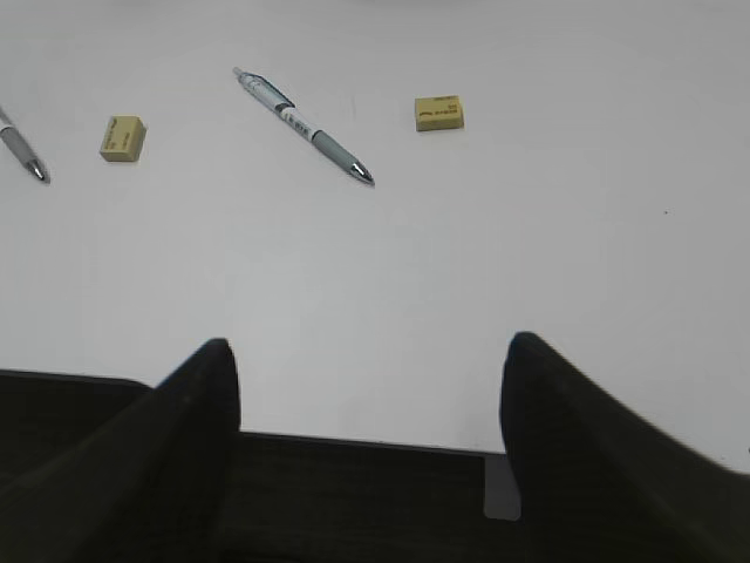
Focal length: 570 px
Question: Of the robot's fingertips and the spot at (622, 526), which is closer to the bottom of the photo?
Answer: The spot at (622, 526)

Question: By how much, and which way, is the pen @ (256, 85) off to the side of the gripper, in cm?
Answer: 7.9 centimetres to the left

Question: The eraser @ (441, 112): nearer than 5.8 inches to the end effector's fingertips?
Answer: No

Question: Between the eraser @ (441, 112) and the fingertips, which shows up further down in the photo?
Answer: The fingertips

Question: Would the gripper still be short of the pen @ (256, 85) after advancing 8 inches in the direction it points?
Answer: Yes

